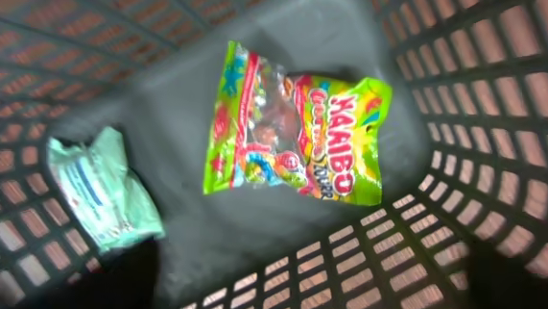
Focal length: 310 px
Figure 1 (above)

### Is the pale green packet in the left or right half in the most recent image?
left

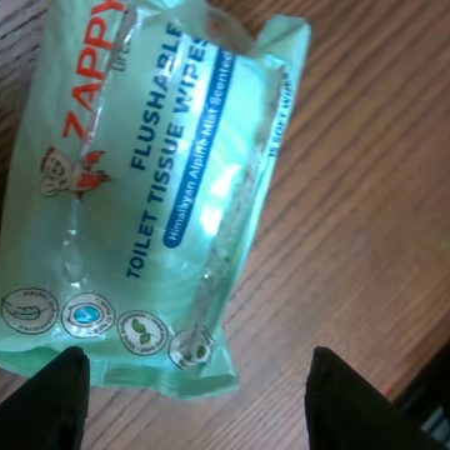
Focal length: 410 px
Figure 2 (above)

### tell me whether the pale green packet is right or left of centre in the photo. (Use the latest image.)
left

